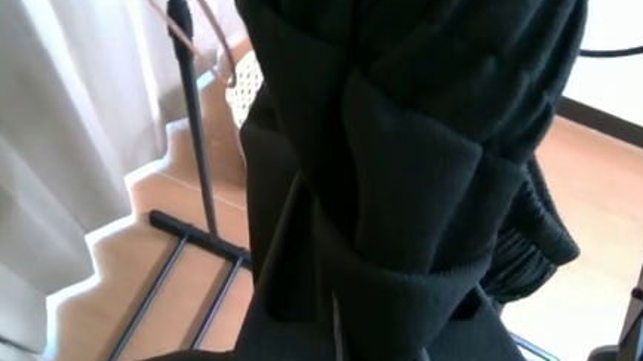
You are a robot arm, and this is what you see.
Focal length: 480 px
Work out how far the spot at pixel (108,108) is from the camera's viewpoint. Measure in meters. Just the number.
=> 1.157
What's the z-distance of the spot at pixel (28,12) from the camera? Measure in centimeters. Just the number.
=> 76.4
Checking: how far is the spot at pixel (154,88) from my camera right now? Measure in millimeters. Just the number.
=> 1309
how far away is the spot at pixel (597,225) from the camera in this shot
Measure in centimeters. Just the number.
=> 134.5
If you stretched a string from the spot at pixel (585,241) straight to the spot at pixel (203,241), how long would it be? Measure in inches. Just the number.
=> 41.0
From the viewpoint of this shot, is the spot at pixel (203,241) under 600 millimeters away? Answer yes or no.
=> no
